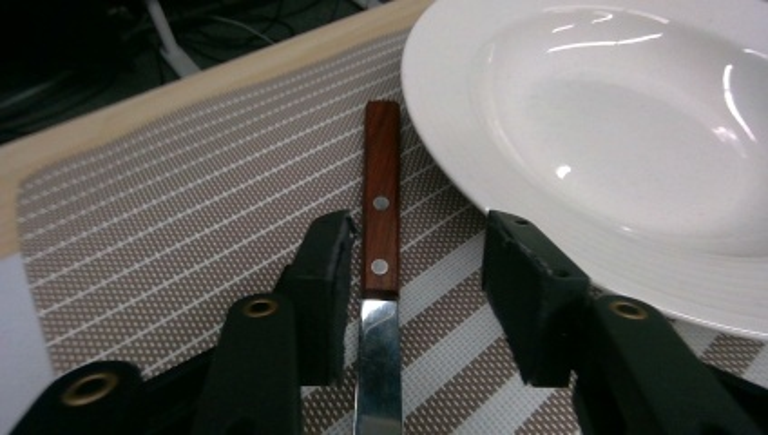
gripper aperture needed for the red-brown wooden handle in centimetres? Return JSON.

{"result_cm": 1.4}

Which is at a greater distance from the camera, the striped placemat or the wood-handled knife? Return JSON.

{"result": "striped placemat"}

